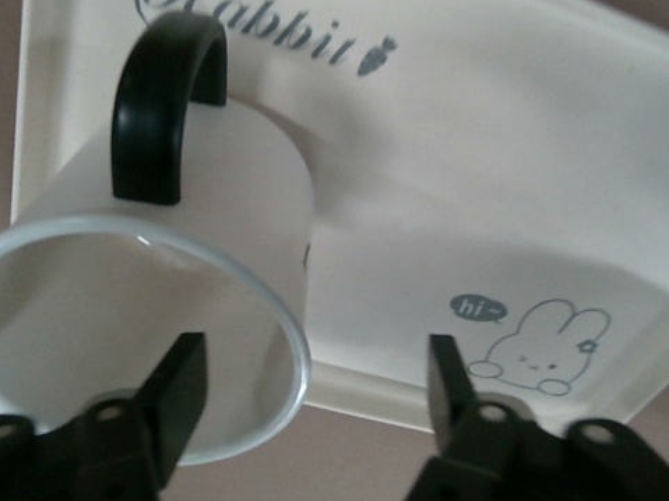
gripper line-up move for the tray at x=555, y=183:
9.1 cm to the right, 5.3 cm up
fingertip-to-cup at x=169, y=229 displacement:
3.0 cm to the left, 5.3 cm up, 3.9 cm back
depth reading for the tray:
21.2 cm
